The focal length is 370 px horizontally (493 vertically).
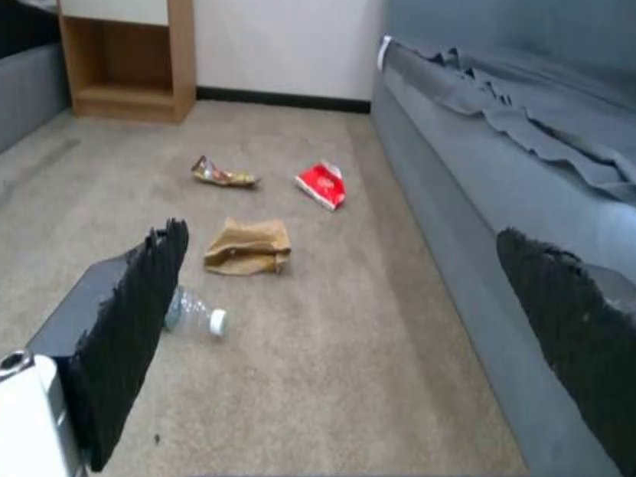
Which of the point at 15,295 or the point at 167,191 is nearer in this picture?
the point at 15,295

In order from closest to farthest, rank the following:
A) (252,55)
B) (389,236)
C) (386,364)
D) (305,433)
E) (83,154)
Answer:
(305,433) < (386,364) < (389,236) < (83,154) < (252,55)

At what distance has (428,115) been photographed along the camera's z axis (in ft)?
2.922

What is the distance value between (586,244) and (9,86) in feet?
4.905

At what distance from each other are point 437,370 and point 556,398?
19.6cm

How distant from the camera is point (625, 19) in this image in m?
1.137

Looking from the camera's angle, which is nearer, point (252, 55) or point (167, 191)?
point (167, 191)

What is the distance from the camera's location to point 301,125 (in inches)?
62.56

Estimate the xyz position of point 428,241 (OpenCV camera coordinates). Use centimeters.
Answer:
(27.5, 0.6, 93.8)

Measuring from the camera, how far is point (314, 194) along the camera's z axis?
3.497ft

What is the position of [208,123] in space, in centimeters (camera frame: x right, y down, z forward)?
(-44.6, -35.0, 149.8)

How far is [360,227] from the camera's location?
98.7cm

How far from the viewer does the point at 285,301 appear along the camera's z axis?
73.4 cm

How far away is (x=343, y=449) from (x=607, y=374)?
0.475m

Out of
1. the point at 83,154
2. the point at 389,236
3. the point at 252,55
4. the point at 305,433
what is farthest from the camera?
the point at 252,55

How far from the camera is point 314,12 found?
162.9 cm

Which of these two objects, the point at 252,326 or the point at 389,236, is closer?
the point at 252,326

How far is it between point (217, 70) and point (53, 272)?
1164 millimetres

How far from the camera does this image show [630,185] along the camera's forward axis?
1.292 feet

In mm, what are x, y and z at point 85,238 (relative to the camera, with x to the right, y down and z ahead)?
(-527, 0, 826)

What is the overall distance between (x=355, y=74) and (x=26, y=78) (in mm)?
1280

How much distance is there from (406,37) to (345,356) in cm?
96.3

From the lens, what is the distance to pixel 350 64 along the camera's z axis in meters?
1.725
